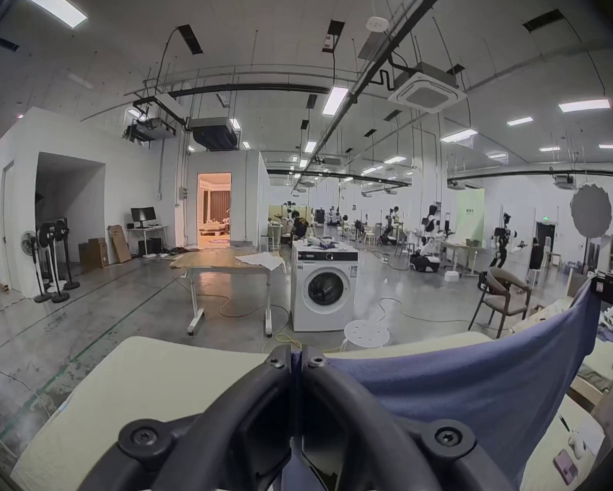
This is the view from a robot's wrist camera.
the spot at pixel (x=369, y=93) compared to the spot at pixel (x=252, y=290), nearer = The spot at pixel (x=252, y=290).
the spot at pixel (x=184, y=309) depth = 8 ft.
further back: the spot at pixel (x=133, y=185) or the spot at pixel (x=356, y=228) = The spot at pixel (x=356, y=228).
